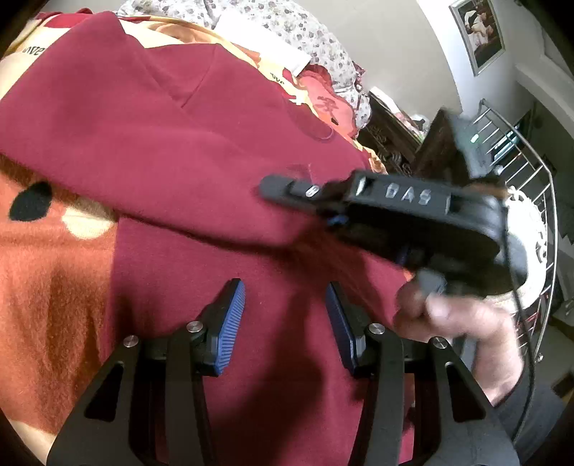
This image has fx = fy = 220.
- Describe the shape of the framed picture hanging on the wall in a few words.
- Rectangular
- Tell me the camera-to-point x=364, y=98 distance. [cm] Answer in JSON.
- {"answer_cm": 103.1}
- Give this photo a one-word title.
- Laundry
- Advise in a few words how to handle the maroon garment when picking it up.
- Pinch a fold and lift gently
